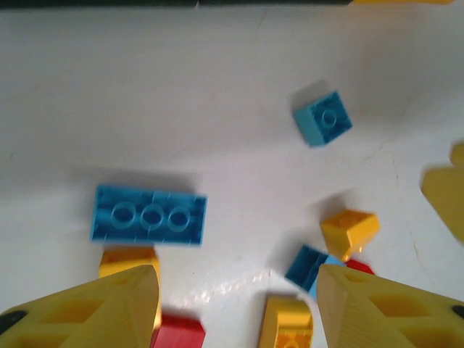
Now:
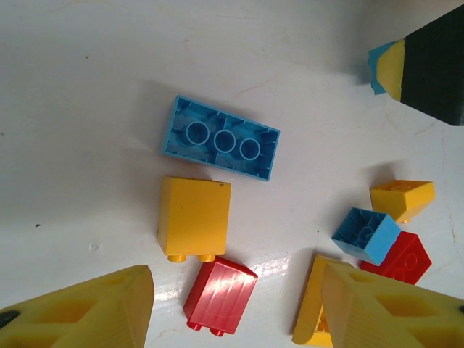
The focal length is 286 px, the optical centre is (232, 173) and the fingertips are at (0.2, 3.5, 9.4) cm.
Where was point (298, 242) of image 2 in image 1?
[249, 287]
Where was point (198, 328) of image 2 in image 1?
out of view
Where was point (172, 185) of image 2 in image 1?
[100, 271]
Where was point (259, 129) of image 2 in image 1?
[187, 198]
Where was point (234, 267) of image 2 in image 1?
[181, 326]
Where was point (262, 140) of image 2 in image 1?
[192, 207]
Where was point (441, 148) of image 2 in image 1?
[393, 170]
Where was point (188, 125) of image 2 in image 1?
[113, 209]
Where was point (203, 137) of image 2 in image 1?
[129, 217]
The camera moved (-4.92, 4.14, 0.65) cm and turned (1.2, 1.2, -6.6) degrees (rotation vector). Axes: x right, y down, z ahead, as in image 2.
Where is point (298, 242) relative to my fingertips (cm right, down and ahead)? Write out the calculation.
Match in image 1: (249, 287)
Lens distortion: small
With the camera's turn undone = (249, 287) rotated by (-1.2, -1.2, 6.6) degrees = (229, 295)
Shift in x = 229 - 298 = -69 px
Pixels from centre = 229 - 232 = -3 px
Depth = (focal length * move right - pixels from centre * move ahead) / shift = (286 * (-4.92) - (-3) * 0.65) / (-69) = (-1407.12 - (-1.95)) / (-69) = -1405.17 / (-69) = 20.4 cm
Right of the camera = (x - centre x) * depth / focal length = (298 - 232) * 20.4 / 286 = 4.7 cm
Down from the camera = (y - centre y) * depth / focal length = (242 - 173) * 20.4 / 286 = 4.9 cm
Offset = (right, down, depth) - fingertips = (4.7, 4.9, 20.4) - (0.2, 3.5, 9.4) = (4.5, 1.4, 11.0) cm
If I closed now, would that point be between the fingertips? no
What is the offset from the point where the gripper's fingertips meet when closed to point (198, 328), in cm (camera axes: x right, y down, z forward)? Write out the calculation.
Match in image 1: out of view, so can't triangulate
Depth by eye ≈ 16.6 cm
Right of the camera = (x - centre x) * depth / focal length = (198 - 232) * 16.6 / 286 = -2.0 cm
Down from the camera = (y - centre y) * depth / focal length = (328 - 173) * 16.6 / 286 = 9.0 cm
Offset = (right, down, depth) - fingertips = (-2.0, 9.0, 16.6) - (0.2, 3.5, 9.4) = (-2.2, 5.5, 7.2) cm
If I closed now, would that point be between the fingertips? no
